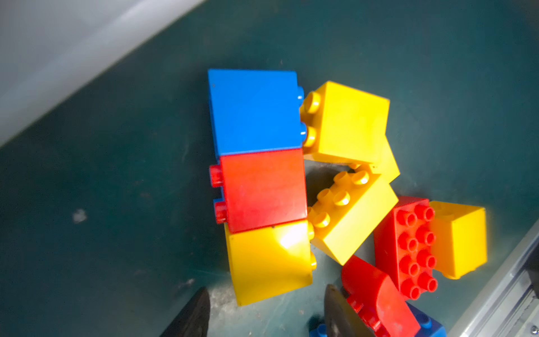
Out of the red lego seen at (405, 238) and the yellow lego seen at (459, 222), the one positioned farther from the gripper's fingertips is the yellow lego.
To reach the yellow brick seen at (272, 262), the yellow lego seen at (459, 222) would have to move horizontally in the image, toward the left.
In this photo, the way the red lego seen at (405, 238) must go, left or right, to reach the blue lego seen at (255, 98) is left.
the depth move for the yellow lego seen at (459, 222) to reach the blue lego seen at (255, 98), relative to the camera, is closer
